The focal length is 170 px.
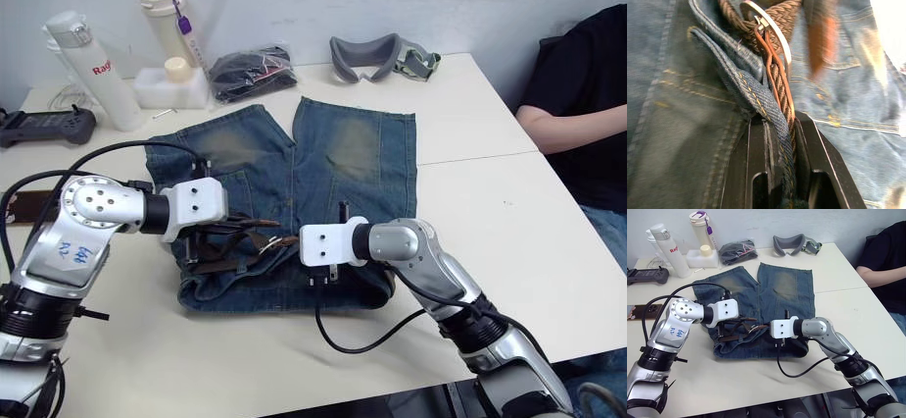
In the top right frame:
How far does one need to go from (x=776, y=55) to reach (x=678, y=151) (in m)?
0.09

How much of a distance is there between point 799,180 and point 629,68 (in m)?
0.14

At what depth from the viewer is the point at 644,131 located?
0.375ft

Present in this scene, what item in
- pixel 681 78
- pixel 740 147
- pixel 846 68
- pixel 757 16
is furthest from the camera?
pixel 846 68

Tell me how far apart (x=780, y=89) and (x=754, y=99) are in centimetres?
1.5

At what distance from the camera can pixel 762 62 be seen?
0.09m

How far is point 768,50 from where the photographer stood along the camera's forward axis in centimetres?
9.0

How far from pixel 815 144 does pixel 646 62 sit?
143 mm

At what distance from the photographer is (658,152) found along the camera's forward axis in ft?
0.37

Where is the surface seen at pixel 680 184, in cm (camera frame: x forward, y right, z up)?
(11.1, -5.6, -5.3)

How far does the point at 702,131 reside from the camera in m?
0.12

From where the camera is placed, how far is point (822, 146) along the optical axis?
66 mm

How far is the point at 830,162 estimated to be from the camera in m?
0.06

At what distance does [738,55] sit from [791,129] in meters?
0.05

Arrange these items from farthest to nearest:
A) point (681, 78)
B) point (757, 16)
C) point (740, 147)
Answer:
point (681, 78) → point (757, 16) → point (740, 147)

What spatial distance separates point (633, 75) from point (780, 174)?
133mm

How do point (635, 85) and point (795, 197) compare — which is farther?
point (635, 85)

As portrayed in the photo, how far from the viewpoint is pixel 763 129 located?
7.1 cm

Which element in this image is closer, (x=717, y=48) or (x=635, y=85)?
(x=717, y=48)

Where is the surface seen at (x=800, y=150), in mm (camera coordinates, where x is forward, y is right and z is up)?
(67, 13, -19)

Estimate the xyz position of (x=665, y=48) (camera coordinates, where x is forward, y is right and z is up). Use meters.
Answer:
(0.148, -0.089, 0.049)

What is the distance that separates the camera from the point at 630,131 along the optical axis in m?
0.11

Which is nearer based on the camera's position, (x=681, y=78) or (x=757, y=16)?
(x=757, y=16)
